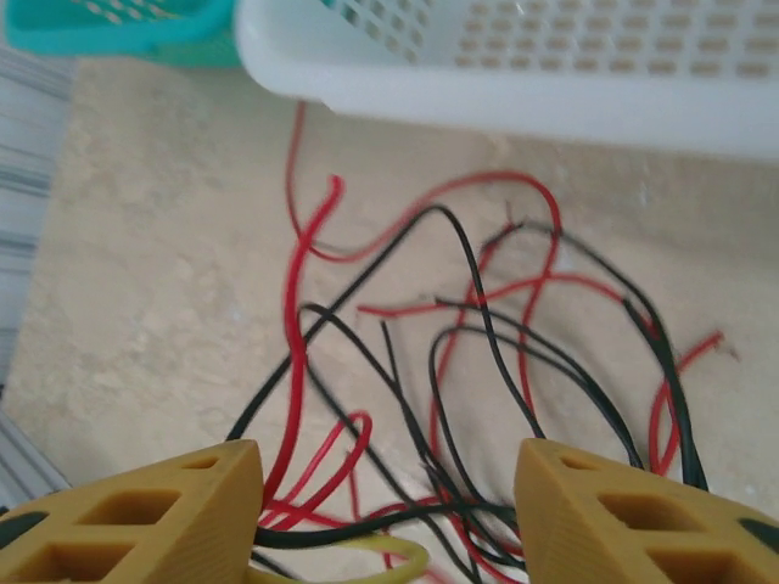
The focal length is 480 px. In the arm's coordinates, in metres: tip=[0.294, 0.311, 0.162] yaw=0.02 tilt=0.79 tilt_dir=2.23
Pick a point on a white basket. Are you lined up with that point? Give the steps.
White basket: at (628, 66)
Spot straight below the gripper: (560, 402)
Offset right in the picture ≈ 0.038 m
Offset up in the picture ≈ 0.147 m
Picture right, in the arm's axes = (cos(yaw), sin(yaw)) = (cos(0.02), sin(0.02)) = (1.000, 0.020)
Picture up, in the arm's axes = (-sin(yaw), cos(yaw)) = (-0.020, 1.000)
Move = offset right · picture right + offset up · picture up = 0.038 · (1.000, 0.020) + 0.147 · (-0.020, 1.000) = (0.035, 0.148) m
Target = tip + move = (0.294, 0.311) + (0.035, 0.148) = (0.329, 0.459) m
Distance to move = √(0.035² + 0.148²) = 0.152 m
Lined up (within 0.02 m)? 0.152 ≥ 0.02, so no
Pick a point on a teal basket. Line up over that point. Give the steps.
Teal basket: at (188, 33)
Spot straight below the gripper: (560, 402)
Offset right in the picture ≈ -0.135 m
Offset up in the picture ≈ 0.169 m
Picture right, in the arm's axes = (cos(yaw), sin(yaw)) = (cos(0.02), sin(0.02)) = (1.000, 0.020)
Picture up, in the arm's axes = (-sin(yaw), cos(yaw)) = (-0.020, 1.000)
Move = offset right · picture right + offset up · picture up = -0.135 · (1.000, 0.020) + 0.169 · (-0.020, 1.000) = (-0.138, 0.166) m
Target = tip + move = (0.294, 0.311) + (-0.138, 0.166) = (0.156, 0.477) m
Distance to move = √((-0.138)² + 0.166²) = 0.216 m
Lined up before the move (within 0.02 m)? 0.216 ≥ 0.02, so no
